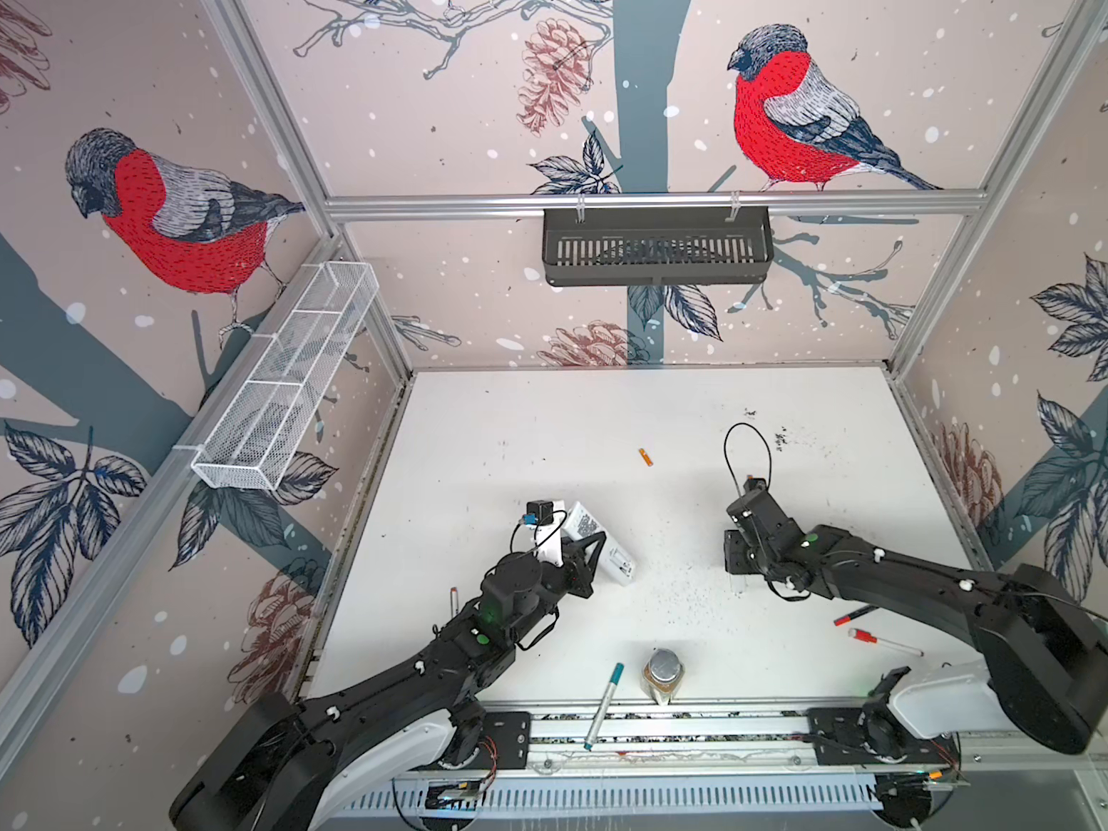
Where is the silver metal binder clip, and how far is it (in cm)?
(664, 670), 70.7 cm
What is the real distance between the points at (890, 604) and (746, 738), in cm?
35.7
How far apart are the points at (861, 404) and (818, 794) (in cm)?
76.2
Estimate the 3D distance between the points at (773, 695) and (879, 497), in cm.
43.7
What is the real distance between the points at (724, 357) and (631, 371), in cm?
23.1
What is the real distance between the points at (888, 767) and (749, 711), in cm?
19.3
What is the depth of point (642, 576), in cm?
91.2
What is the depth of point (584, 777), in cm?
71.9
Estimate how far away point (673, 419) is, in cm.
114.8
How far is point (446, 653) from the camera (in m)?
0.596
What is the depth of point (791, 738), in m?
0.755
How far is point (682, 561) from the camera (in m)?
0.932
